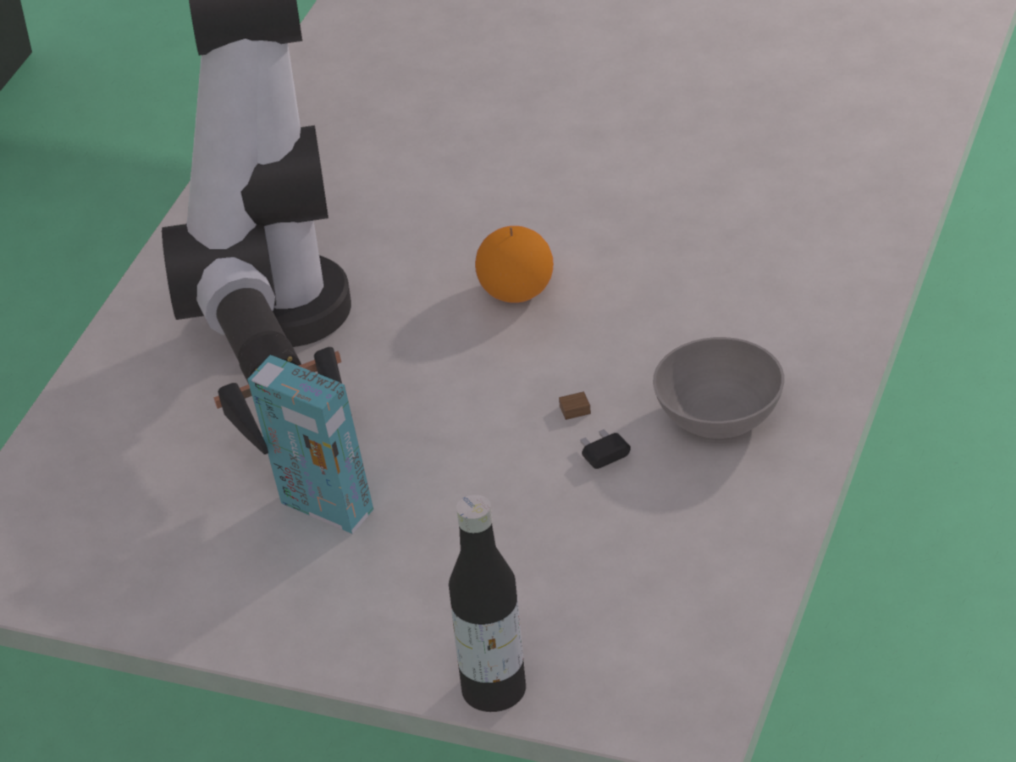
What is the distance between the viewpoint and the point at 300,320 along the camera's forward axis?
284.8 centimetres

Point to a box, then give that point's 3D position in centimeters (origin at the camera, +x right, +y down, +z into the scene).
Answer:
(311, 443), at (-18.8, 6.0, 257.1)

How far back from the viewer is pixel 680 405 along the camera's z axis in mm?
2739

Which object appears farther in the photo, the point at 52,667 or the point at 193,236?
the point at 52,667

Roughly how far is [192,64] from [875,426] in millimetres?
1532

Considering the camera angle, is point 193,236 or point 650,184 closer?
point 193,236

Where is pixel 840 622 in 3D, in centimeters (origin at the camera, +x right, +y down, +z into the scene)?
(45.2, 32.9, 365.7)

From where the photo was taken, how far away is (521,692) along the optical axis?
2.460m

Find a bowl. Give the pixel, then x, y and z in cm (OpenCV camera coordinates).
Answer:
(719, 386), at (21.7, 0.6, 276.0)

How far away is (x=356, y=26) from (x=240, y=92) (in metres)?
0.645

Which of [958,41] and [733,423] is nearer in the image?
[733,423]

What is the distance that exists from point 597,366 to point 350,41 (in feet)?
2.302

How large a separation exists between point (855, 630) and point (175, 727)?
36.47 inches

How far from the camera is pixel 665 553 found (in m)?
2.594

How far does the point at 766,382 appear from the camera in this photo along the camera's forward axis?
8.968 feet

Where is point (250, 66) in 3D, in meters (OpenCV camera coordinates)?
(-0.259, -0.316, 2.703)

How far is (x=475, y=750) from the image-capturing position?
353.1 centimetres

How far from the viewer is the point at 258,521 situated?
2669 mm

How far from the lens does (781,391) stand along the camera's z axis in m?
2.684
